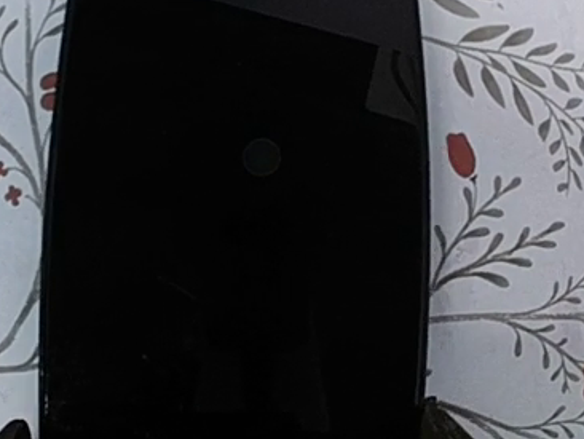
Is the surface at <549, 155> in excess of 8.2 inches from the lens?
(a) No
(b) Yes
Answer:
(a)
How far does the camera sit from the surface at <66, 372>?
(a) 14 inches
(b) 4 inches
(c) 7 inches
Answer:
(b)
the depth at the surface at <67, 292>?
(a) 2 inches
(b) 4 inches
Answer:
(b)
Give me the range from the camera to the surface at <544, 320>.
(a) 4 inches
(b) 2 inches
Answer:
(a)
